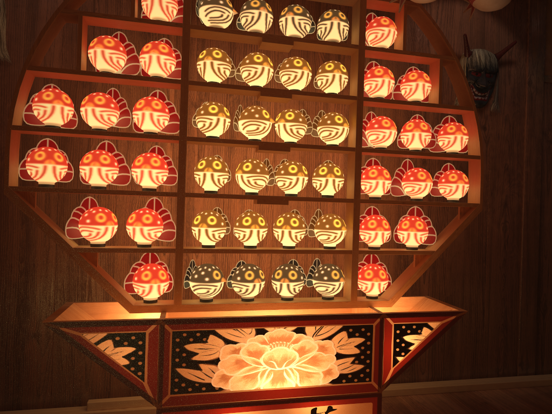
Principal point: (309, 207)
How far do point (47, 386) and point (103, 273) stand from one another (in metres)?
0.92

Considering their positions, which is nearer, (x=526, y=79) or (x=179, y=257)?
(x=179, y=257)

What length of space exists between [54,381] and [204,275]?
1.10 m

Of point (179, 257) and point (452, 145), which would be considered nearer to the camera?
point (179, 257)

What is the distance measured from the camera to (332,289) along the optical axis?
2.02m

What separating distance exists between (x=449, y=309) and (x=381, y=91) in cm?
100

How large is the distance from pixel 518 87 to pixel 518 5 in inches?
19.9

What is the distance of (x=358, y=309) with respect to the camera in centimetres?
218

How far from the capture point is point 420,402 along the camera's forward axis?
8.51ft

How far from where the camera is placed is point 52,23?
175 centimetres

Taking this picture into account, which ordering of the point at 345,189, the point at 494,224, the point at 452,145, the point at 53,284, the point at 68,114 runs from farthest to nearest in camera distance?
the point at 494,224 > the point at 345,189 > the point at 53,284 > the point at 452,145 > the point at 68,114

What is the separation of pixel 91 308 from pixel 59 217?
60cm

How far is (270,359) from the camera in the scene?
6.00 ft

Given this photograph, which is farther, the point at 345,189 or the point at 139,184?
the point at 345,189

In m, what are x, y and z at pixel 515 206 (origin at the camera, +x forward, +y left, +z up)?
(2.97, -1.29, 0.01)

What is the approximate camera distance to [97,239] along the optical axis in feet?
5.92

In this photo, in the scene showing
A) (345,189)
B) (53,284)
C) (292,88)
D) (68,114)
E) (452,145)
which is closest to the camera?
(68,114)

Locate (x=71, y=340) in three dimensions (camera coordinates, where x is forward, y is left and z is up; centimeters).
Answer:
(165, 82, -46)

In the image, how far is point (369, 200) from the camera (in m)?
2.06

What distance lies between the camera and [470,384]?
2777 millimetres

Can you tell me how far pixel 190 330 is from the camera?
1.75 meters

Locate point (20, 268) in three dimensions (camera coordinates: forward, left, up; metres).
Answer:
(2.29, 1.38, -0.29)

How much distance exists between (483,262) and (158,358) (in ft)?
6.61
